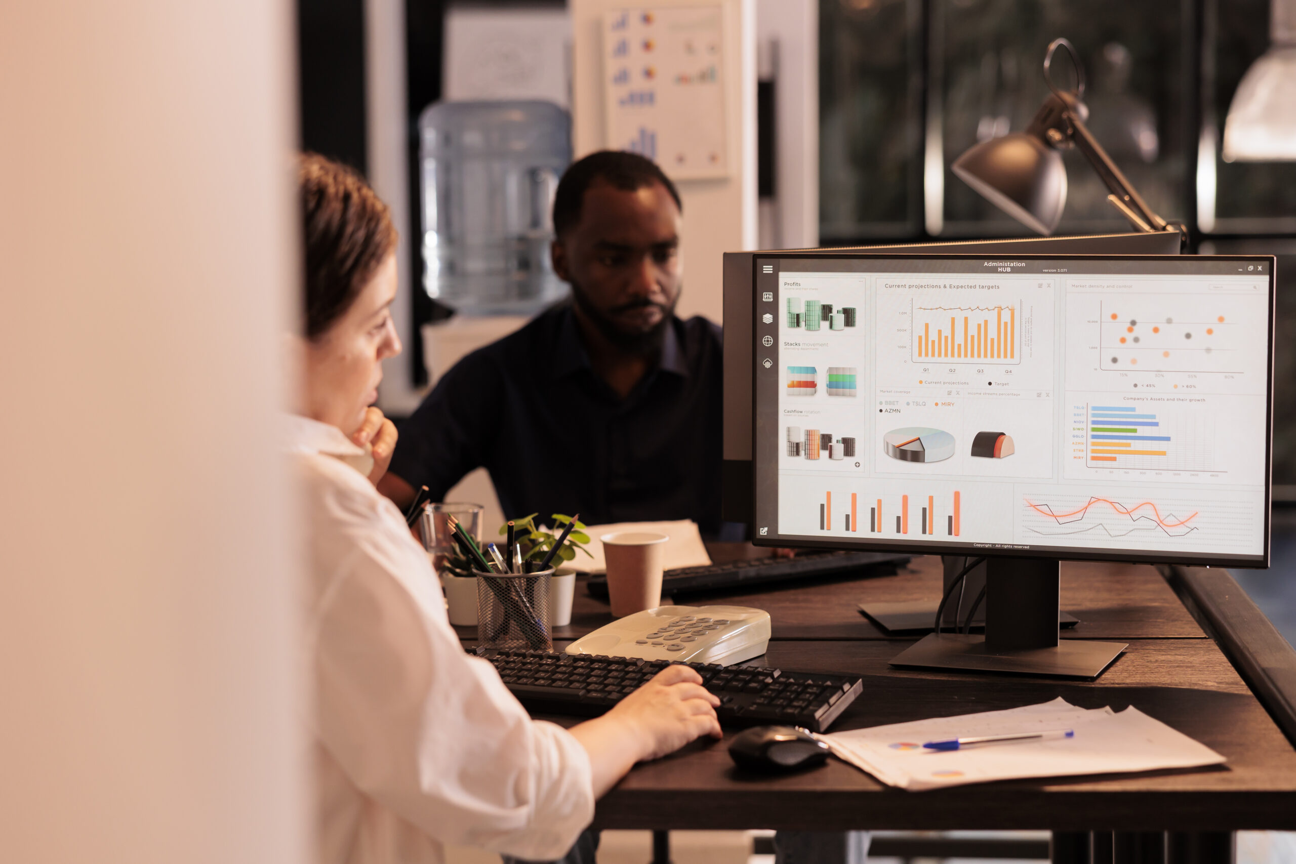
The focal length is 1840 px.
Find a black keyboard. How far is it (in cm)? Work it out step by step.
Position in the image: (721, 680)
Edge pixels: (477, 652), (855, 698)
Apparent size = √((855 − 477)² + (698 − 652)²) = 381 px
True size ≈ 35.6 cm
Depth = focal length × true size / apparent size = 1840 × 35.6 / 381 = 171.9 cm
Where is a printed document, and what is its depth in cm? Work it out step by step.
Position in the image: (1019, 756)
Edge pixels: (832, 749), (1217, 753)
Apparent size = √((1217 − 832)² + (753 − 749)²) = 385 px
True size ≈ 33.3 cm
Depth = focal length × true size / apparent size = 1840 × 33.3 / 385 = 159.1 cm
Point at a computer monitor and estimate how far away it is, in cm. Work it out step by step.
Position in the image: (1015, 418)
Edge pixels: (755, 407), (1267, 430)
Apparent size = √((1267 − 755)² + (430 − 407)²) = 513 px
True size ≈ 51.5 cm
Depth = focal length × true size / apparent size = 1840 × 51.5 / 513 = 184.7 cm
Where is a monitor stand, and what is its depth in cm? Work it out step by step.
Position in the image: (1015, 628)
Edge pixels: (891, 662), (1124, 644)
Apparent size = √((1124 − 891)² + (662 − 644)²) = 234 px
True size ≈ 23.8 cm
Depth = focal length × true size / apparent size = 1840 × 23.8 / 234 = 187.1 cm
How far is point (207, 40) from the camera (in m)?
0.937
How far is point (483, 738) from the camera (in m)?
1.450
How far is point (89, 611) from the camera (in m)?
0.940
